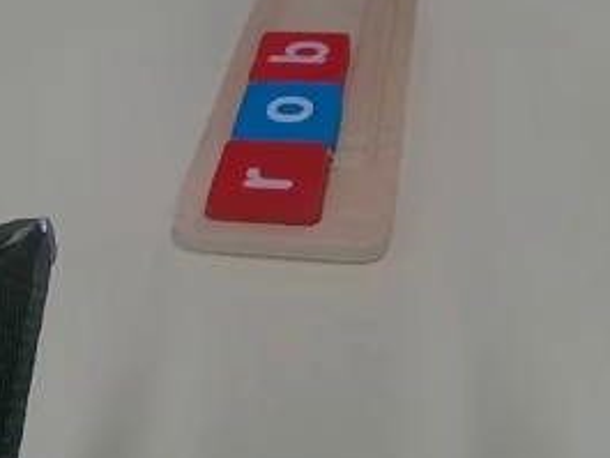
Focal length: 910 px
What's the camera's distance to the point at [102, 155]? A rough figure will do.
29 cm
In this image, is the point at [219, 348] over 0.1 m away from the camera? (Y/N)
Y
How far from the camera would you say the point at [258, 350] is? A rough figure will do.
23 cm
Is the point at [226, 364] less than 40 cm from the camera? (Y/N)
Y
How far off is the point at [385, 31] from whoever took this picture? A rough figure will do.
33 cm
